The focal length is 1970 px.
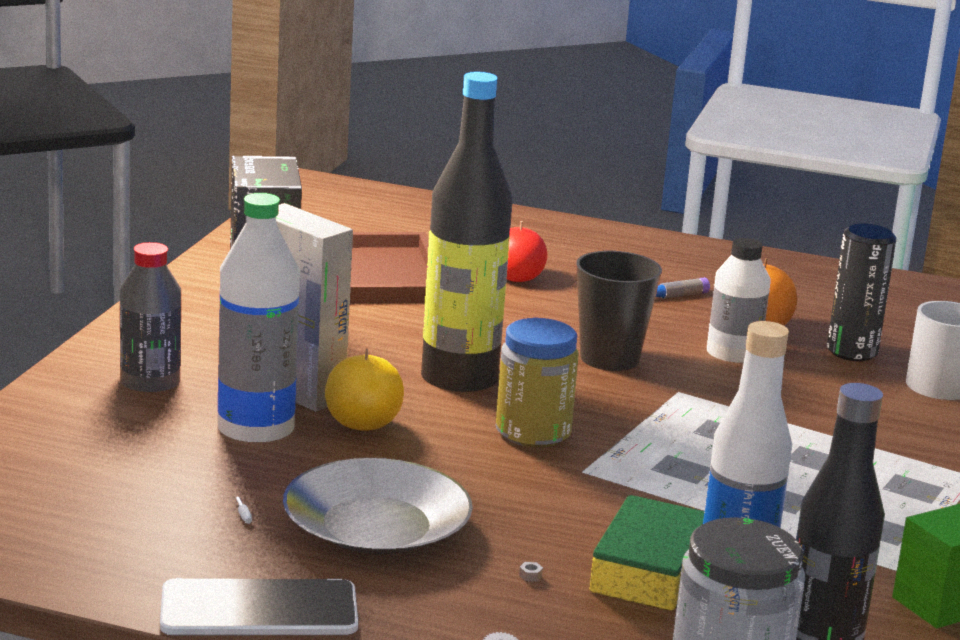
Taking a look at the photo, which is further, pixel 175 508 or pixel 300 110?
pixel 300 110

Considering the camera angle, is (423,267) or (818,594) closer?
(818,594)

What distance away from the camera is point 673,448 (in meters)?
1.808

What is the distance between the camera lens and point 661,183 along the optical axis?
15.710 ft

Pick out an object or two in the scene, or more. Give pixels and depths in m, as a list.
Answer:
- phone [258,607]: 1.492 m

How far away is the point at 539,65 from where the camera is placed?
5.695m

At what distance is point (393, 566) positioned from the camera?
157.8 centimetres

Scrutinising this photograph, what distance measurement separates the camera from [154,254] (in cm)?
180.5

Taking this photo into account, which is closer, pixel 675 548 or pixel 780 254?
pixel 675 548

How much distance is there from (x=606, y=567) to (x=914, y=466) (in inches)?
15.78

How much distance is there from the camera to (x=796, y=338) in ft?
6.786

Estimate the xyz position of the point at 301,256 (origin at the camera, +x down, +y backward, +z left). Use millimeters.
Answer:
(-57, -1785, 161)

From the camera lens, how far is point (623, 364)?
1.958m

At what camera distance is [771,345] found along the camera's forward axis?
1472 mm

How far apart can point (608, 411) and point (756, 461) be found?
0.389 m

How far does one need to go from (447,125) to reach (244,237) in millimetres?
3421

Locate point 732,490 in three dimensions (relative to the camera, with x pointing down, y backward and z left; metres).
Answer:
(0.130, -1.508, -0.193)

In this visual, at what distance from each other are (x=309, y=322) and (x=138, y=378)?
0.175 meters
